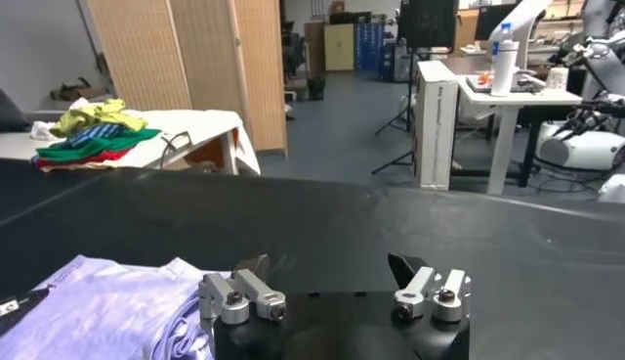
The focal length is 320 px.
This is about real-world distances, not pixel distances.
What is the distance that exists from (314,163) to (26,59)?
10.135 feet

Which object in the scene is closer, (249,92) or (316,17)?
(249,92)

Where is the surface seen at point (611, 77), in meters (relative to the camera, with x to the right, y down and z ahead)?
(1.918, -0.693, 2.056)

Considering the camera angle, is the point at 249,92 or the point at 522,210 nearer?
the point at 522,210

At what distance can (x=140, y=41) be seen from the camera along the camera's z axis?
2179mm

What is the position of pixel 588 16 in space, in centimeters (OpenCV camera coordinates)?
(181.8, -112.0, 211.6)

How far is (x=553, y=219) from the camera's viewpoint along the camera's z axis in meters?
0.499

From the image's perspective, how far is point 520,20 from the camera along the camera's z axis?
6.612ft

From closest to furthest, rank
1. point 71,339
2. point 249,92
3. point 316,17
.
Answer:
point 71,339 → point 249,92 → point 316,17

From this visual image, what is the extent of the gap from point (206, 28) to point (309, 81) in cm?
310.5

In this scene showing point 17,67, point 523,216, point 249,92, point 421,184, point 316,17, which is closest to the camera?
point 523,216

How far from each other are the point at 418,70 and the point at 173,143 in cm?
115.6

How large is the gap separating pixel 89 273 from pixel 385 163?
247.6cm

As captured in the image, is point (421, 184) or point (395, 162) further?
point (395, 162)

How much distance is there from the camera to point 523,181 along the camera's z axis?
2132 millimetres

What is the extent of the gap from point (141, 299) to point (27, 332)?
4.26 inches

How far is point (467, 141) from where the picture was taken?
3.023 meters

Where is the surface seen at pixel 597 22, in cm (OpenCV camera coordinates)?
(185.4, -106.3, 209.3)

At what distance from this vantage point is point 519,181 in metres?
2.153

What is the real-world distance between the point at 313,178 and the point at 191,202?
6.338 feet

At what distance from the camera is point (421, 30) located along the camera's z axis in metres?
1.932

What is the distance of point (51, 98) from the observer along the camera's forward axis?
3.407 m

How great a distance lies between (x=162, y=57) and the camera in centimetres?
226.0
